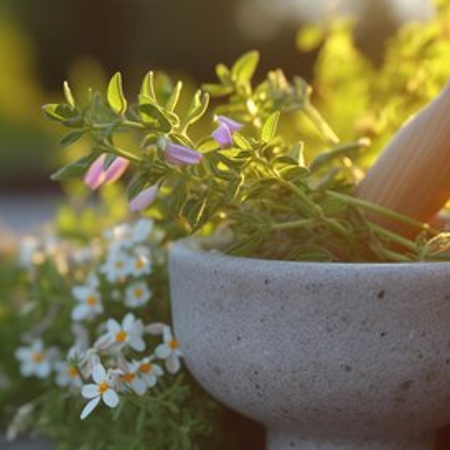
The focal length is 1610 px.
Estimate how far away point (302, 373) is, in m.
0.588
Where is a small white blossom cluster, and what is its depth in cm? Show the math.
Pixel: (93, 317)
Opposite edges: (88, 416), (116, 226)
Apparent span = √((116 - 88)² + (416 - 226)²) = 192 px
Real span ≈ 8.5 cm
Depth = focal length · real span / apparent span = 1610 · 8.5 / 192 = 71.3 cm
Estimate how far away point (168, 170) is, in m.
0.602
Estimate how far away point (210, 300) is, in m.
0.603
